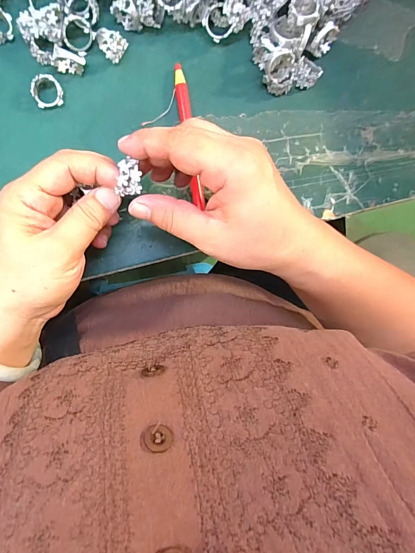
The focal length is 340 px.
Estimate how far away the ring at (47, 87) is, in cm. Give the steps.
Opposite edges: (46, 73), (46, 109)
Real span: about 2.7 cm
Span in the image = 109 - 73 = 36 px
Depth = focal length * real span / span in the image = 340 * 2.7 / 36 = 25.5 cm
